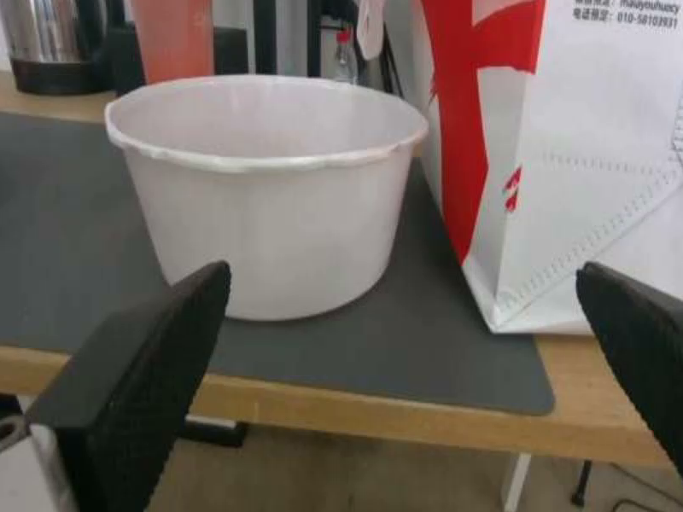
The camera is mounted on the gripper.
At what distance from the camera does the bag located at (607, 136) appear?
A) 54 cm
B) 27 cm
B)
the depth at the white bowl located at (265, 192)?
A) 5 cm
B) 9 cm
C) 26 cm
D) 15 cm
C)
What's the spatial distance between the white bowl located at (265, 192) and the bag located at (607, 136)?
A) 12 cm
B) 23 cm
B)
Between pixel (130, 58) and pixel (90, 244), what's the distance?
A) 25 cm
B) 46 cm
B)
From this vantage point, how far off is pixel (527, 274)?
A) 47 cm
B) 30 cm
B)
